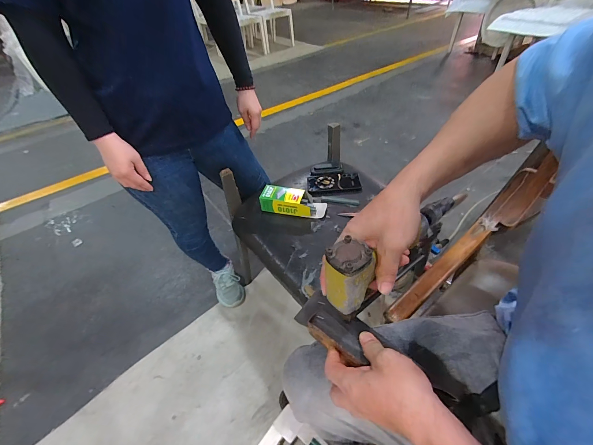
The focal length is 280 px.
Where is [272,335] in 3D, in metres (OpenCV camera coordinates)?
(-0.089, 0.410, 1.006)

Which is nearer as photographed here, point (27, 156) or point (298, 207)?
point (298, 207)

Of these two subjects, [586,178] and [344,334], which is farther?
[344,334]

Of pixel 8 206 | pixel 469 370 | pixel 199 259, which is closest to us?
pixel 469 370

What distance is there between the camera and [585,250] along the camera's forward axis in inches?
8.21

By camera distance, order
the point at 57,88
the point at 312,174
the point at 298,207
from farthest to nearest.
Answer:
the point at 312,174, the point at 298,207, the point at 57,88

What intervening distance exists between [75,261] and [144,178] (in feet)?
3.550

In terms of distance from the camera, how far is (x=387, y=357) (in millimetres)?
309

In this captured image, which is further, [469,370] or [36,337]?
[36,337]

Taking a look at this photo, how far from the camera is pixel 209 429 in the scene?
32.89 inches

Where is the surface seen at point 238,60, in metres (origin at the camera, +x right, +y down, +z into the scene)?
(-0.150, -0.415, 0.708)

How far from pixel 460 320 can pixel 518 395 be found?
0.558ft

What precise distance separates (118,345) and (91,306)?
9.82 inches

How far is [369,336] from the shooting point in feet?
1.217

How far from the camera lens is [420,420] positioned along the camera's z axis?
257mm

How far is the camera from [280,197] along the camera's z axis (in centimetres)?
77.7

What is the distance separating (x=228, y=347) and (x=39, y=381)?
2.114 ft

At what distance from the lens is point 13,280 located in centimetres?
126.4

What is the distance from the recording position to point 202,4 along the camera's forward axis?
2.032 ft

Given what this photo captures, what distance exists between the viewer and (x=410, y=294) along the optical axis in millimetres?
524

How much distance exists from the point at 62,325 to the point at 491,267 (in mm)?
1485

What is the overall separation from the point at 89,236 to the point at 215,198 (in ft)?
2.215

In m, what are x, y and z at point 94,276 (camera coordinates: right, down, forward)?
(-0.931, 0.250, 1.271)
